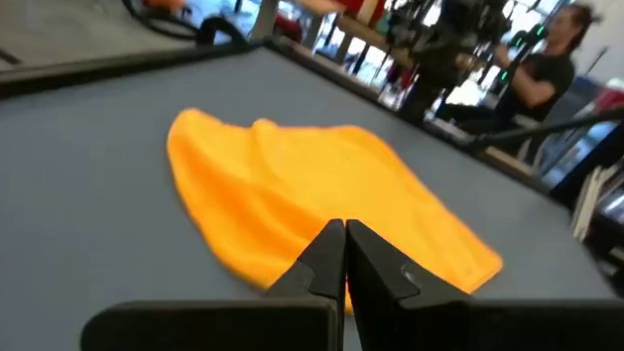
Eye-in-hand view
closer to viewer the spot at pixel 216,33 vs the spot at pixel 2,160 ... spot at pixel 2,160
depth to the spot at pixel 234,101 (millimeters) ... 454
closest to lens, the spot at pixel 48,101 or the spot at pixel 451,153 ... spot at pixel 48,101
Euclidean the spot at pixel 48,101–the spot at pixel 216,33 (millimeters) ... 386
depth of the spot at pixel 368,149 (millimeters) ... 480
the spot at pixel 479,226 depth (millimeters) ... 455
